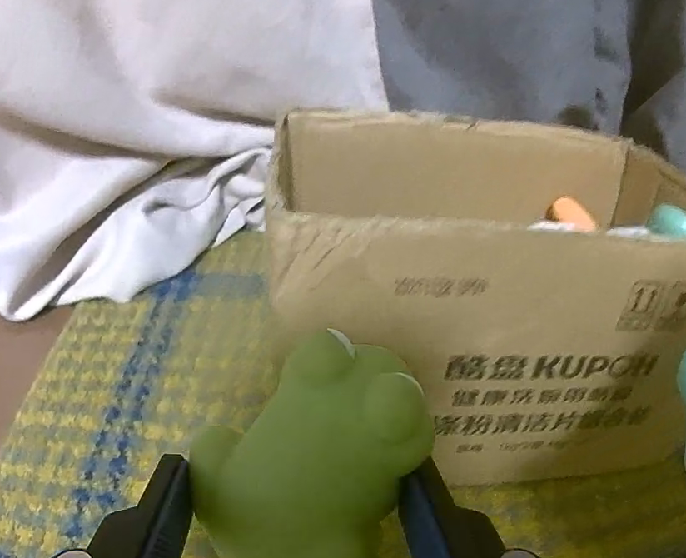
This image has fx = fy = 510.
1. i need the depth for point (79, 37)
293 millimeters
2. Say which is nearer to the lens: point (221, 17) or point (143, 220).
Point (221, 17)
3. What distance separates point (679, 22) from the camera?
304 millimeters
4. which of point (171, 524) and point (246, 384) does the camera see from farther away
Point (246, 384)
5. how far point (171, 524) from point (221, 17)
353 millimeters
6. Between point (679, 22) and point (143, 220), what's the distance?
463 millimeters
